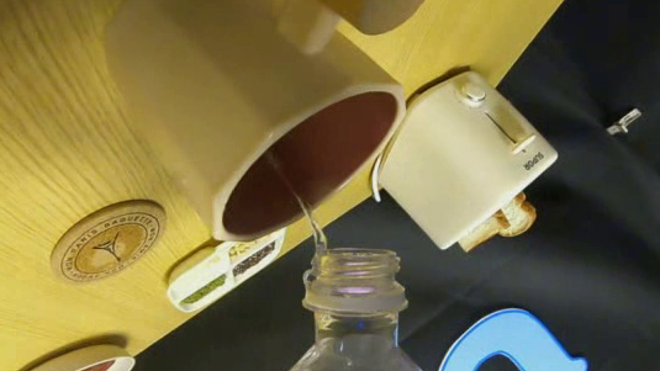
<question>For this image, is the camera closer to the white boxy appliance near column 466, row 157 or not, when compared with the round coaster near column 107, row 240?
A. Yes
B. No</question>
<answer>B</answer>
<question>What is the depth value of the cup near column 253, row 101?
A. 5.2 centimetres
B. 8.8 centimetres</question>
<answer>B</answer>
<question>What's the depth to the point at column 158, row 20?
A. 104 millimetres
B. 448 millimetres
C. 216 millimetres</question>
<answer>A</answer>
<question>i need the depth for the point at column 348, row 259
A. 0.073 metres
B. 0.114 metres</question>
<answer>B</answer>
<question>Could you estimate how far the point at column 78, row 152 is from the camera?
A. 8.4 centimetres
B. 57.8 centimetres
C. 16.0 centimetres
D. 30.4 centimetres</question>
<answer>C</answer>
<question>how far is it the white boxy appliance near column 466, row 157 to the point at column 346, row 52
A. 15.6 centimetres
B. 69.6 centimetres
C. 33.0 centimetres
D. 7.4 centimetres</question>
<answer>C</answer>
